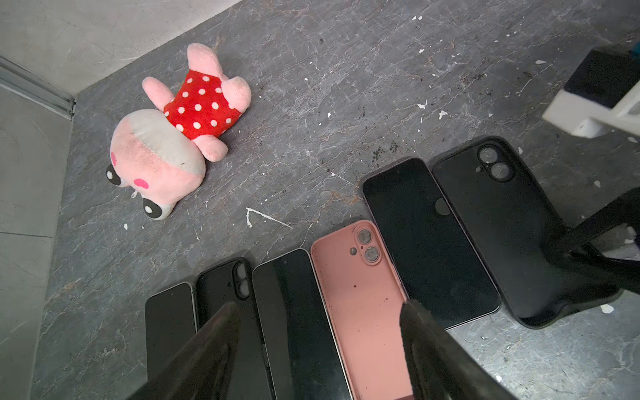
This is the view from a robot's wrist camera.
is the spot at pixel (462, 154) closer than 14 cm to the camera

no

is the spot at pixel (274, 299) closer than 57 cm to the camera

yes

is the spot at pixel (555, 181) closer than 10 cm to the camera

no

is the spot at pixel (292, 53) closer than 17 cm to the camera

no

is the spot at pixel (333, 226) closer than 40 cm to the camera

yes

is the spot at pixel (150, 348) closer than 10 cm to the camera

no

